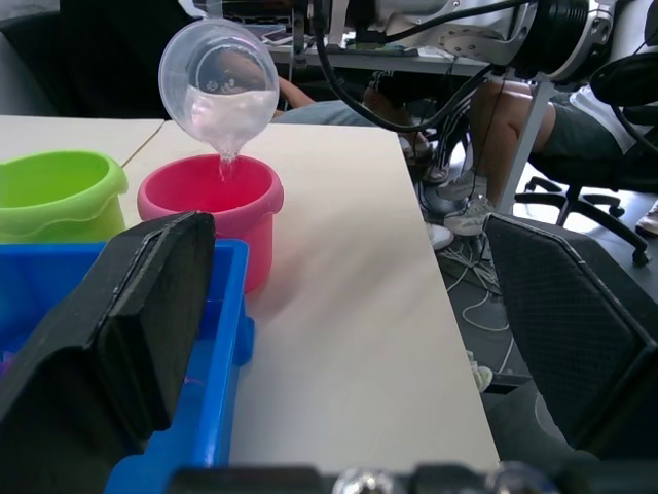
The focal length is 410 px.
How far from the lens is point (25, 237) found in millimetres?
298

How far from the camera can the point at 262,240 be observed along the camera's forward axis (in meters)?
0.332

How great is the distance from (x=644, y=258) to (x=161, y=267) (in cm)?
176.0

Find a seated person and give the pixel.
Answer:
(576, 133)

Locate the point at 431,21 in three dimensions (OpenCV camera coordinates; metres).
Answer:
(0.078, -0.171, 0.300)

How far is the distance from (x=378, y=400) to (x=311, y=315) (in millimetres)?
92

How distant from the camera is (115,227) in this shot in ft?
1.130

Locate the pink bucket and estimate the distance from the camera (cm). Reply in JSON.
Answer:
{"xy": [211, 201], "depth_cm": 37.6}

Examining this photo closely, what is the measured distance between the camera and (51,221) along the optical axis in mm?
303

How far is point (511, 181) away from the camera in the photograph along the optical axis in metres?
1.285

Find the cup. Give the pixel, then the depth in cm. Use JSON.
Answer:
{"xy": [219, 87], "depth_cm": 33.9}

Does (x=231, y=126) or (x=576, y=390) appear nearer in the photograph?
(x=576, y=390)

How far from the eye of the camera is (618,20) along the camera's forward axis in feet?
0.951

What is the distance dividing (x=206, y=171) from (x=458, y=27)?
24.0 centimetres

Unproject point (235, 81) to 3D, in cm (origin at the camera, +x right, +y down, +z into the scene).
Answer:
(-7.7, -13.9, 33.6)

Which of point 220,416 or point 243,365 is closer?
point 220,416

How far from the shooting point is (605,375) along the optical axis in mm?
62

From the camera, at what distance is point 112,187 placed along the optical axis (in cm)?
32.2

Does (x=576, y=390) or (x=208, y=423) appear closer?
(x=576, y=390)

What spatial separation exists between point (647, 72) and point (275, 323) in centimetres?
32.9
